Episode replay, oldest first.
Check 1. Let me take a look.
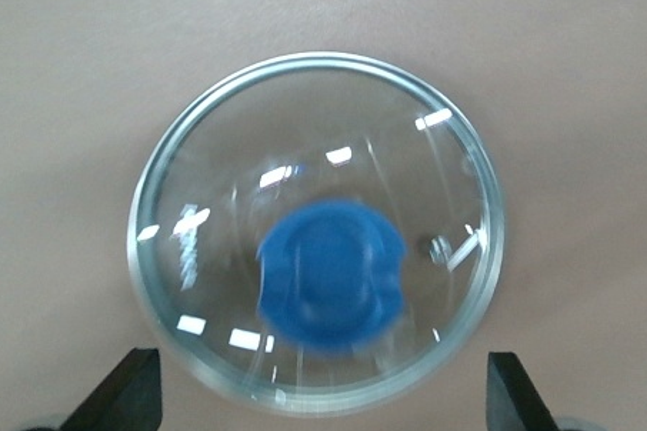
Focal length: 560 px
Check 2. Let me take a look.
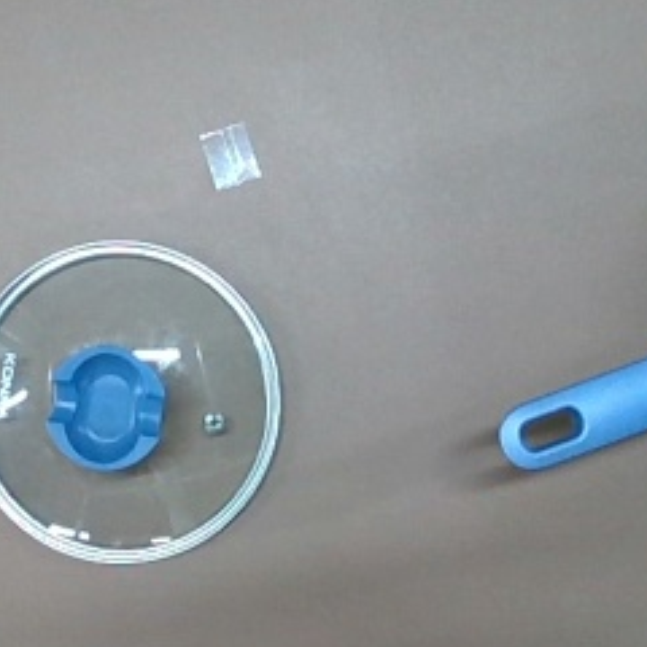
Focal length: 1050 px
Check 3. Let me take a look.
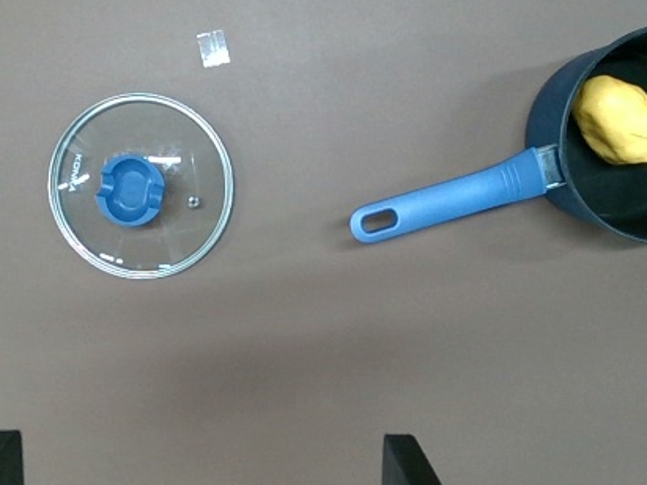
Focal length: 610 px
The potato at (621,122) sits 48 centimetres from the camera.
